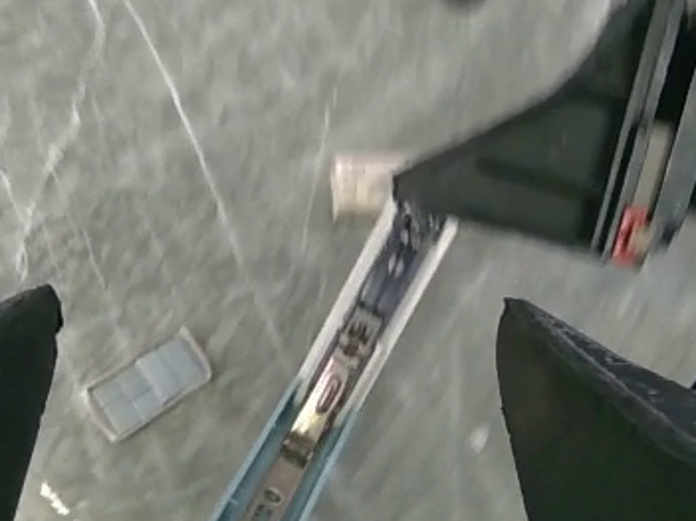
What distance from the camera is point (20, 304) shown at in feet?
0.433

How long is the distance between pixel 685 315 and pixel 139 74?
35.6 cm

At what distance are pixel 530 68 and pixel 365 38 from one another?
0.112 m

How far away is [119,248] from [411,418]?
181mm

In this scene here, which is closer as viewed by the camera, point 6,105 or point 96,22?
point 6,105

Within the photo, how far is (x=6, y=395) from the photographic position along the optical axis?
0.403ft

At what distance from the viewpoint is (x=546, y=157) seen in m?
0.294

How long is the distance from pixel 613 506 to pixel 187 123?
1.276 ft

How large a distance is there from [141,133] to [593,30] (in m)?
0.316

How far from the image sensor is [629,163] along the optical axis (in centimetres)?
27.8

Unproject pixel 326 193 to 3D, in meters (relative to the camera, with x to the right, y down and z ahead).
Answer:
(-0.013, -0.040, 0.452)

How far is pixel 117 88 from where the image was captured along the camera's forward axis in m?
0.445

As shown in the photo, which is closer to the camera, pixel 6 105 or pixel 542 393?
pixel 542 393

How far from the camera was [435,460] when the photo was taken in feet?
1.358

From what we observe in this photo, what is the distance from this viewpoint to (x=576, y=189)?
0.959 ft

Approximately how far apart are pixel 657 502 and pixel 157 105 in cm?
40.7

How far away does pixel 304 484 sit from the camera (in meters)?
0.273

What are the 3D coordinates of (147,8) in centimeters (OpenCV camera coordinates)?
(-12.4, -15.6, 46.7)

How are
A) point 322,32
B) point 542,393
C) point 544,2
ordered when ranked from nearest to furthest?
1. point 542,393
2. point 322,32
3. point 544,2

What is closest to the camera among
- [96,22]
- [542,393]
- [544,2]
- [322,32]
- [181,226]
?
[542,393]

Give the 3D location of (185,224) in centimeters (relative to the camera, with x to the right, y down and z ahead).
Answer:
(-9.0, -2.0, 42.7)

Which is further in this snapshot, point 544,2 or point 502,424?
point 544,2

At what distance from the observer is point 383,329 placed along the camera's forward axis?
1.002 feet
